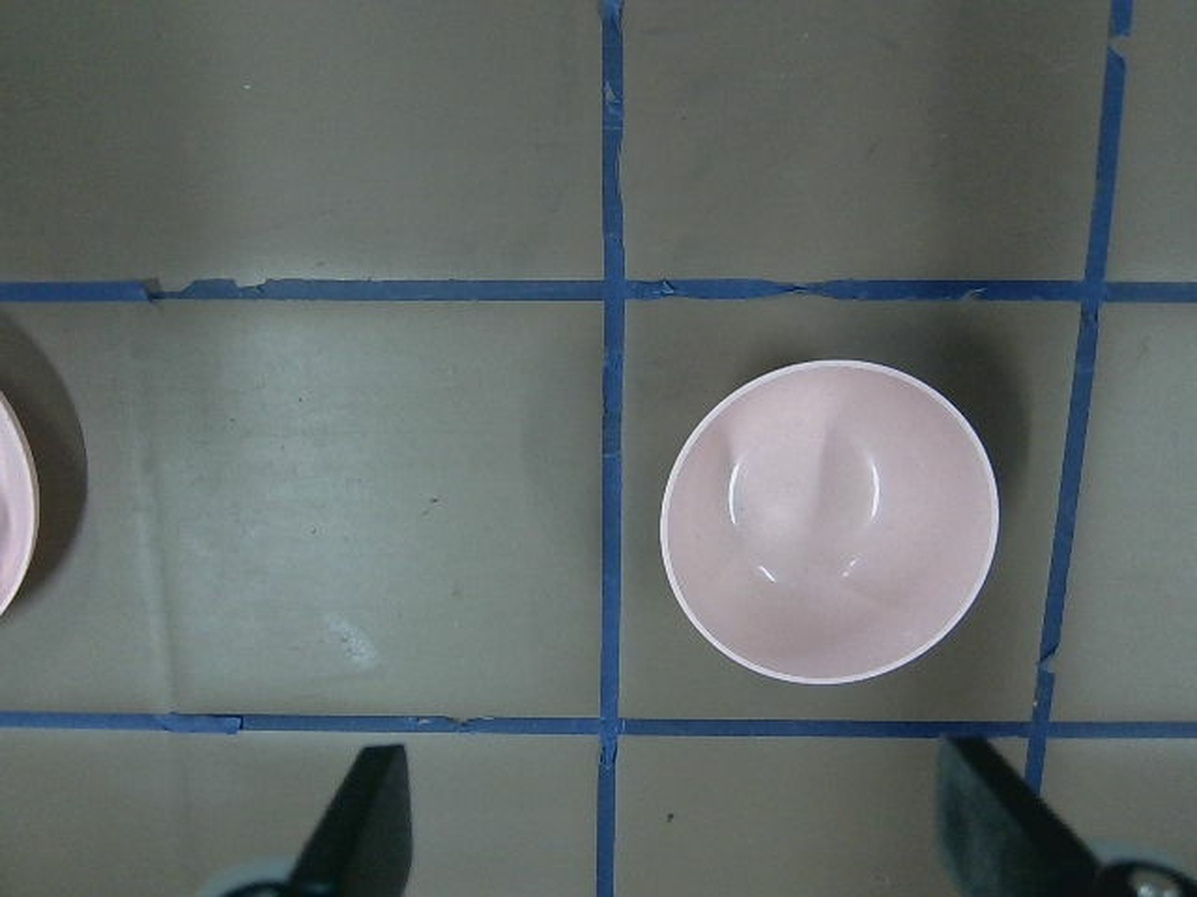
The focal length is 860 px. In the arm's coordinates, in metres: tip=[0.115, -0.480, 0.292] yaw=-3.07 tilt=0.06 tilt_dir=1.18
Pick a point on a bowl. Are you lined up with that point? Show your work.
Bowl: at (829, 509)
Spot straight below the gripper: (641, 477)
Offset right in the picture ~ 0.097 m
Offset up in the picture ~ -0.018 m
Picture right, in the arm's axes = (cos(yaw), sin(yaw)) = (cos(-3.07), sin(-3.07)) = (-0.997, -0.072)
Picture up, in the arm's axes = (-sin(yaw), cos(yaw)) = (0.072, -0.997)
Move = offset right * picture right + offset up * picture up = 0.097 * (-0.997, -0.072) + (-0.018) * (0.072, -0.997) = (-0.098, 0.011) m
New position = tip + move = (0.115, -0.480) + (-0.098, 0.011) = (0.017, -0.469) m
Distance to move = sqrt((-0.098)**2 + 0.011**2) = 0.099 m
Lined up (within 0.02 m)? 0.099 >= 0.02, so no
